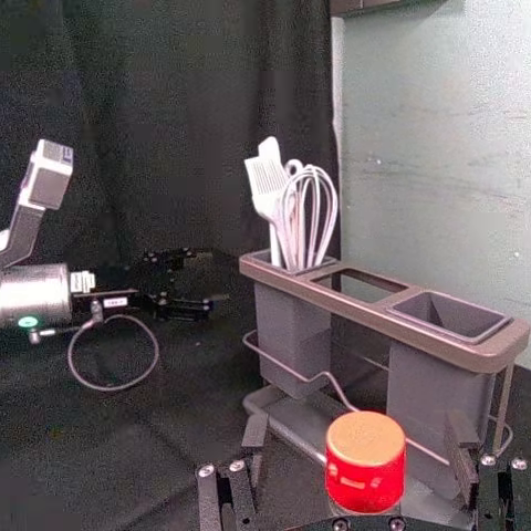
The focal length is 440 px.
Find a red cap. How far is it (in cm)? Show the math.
Pixel: (364, 458)
Edge pixels: (325, 462), (405, 462)
Size in pixels = 405 − 325 = 80 px
True size ≈ 2.7 cm
Depth = focal length × true size / size in pixels = 440 × 2.7 / 80 = 14.8 cm
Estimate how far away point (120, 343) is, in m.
0.550
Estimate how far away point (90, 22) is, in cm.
69.1
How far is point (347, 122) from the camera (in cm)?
97.4
